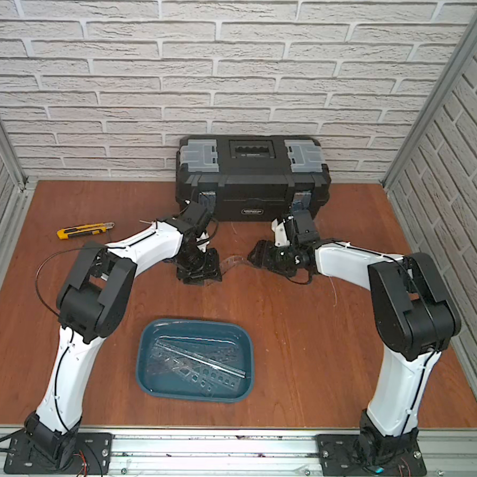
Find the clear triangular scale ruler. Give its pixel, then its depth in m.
(203, 373), 0.854 m
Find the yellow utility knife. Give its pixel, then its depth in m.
(78, 229), 1.098 m
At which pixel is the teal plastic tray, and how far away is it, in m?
(178, 358), 0.873 m
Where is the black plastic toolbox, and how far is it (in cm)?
(277, 178), 100.7 cm
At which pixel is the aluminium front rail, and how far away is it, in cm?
(139, 457), 76.9 cm
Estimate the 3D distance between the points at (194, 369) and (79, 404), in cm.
28.3
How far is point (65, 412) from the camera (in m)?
0.63
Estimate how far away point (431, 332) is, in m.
0.53
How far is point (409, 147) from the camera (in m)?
1.13
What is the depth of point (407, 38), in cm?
91.7
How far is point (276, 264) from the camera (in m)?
0.91
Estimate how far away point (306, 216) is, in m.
0.83
